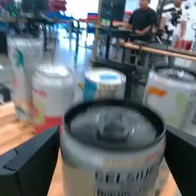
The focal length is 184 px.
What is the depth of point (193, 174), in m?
0.08
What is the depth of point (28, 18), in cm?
437.3
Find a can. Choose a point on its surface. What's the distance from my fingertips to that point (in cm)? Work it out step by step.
Where the fingertips would meet: pixel (112, 131), depth: about 10.9 cm
Can: pixel (113, 150), depth: about 7.3 cm
Ahead = object depth - fingertip depth = 7.3 - 10.9 = -3.6 cm
Right of the fingertips: about -0.3 cm
Down from the fingertips: about 0.1 cm
Total distance = sqrt(ahead^2 + right^2 + down^2) = sqrt((-3.6)^2 + (-0.3)^2 + 0.1^2) = 3.6 cm
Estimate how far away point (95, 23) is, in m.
3.58
